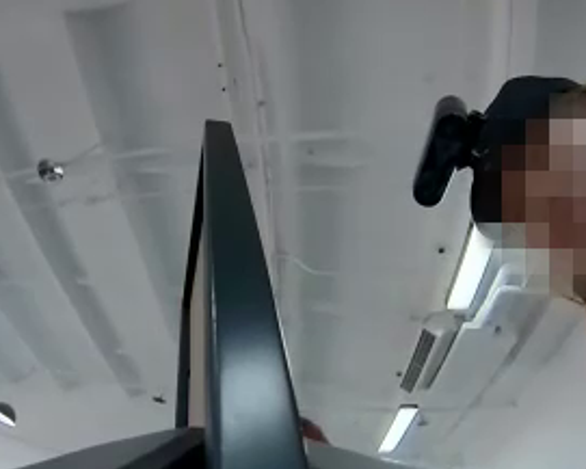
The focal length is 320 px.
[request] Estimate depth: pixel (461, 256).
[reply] 2222 millimeters
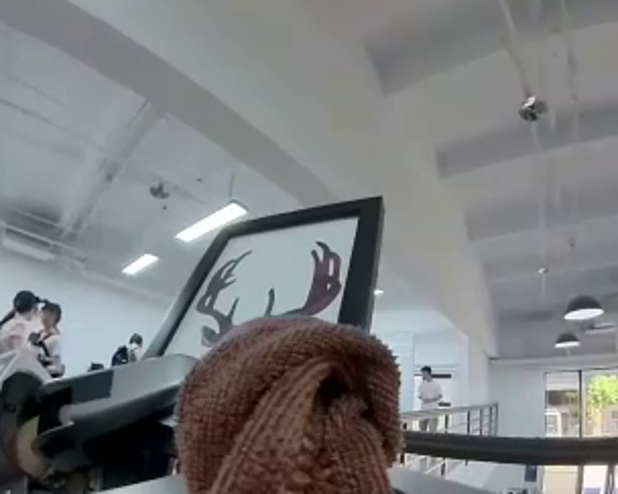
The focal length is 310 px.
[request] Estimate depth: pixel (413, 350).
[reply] 5787 millimeters
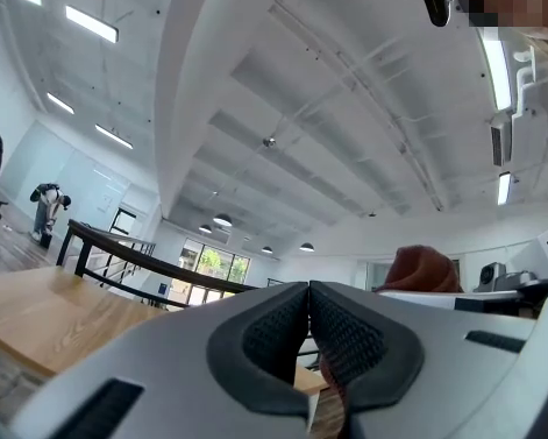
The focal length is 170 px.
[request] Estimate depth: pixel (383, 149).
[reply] 2805 millimeters
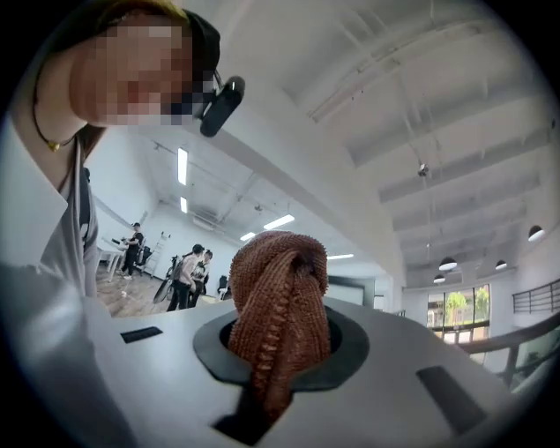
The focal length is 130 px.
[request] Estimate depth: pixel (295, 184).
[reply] 1264 millimeters
